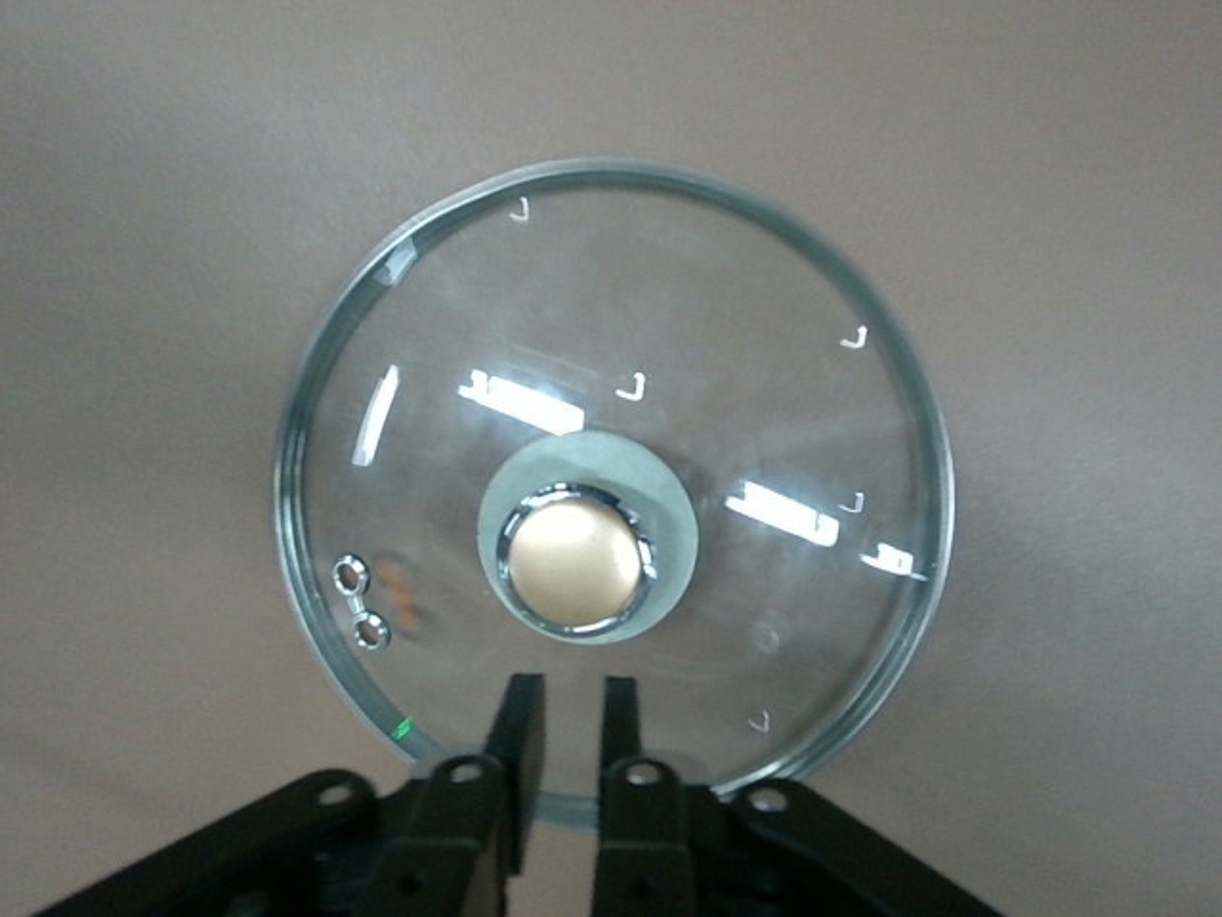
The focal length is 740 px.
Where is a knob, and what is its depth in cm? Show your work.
Location: (581, 558)
Opposite edges: (515, 536), (634, 591)
Size in the image = sqrt((634 - 515)^2 + (591 - 536)^2) = 131 px
Real size: about 3.7 cm
Depth = focal length * real size / size in the image = 740 * 3.7 / 131 = 20.9 cm
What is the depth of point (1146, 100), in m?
0.233
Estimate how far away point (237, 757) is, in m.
0.293
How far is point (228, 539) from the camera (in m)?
0.279
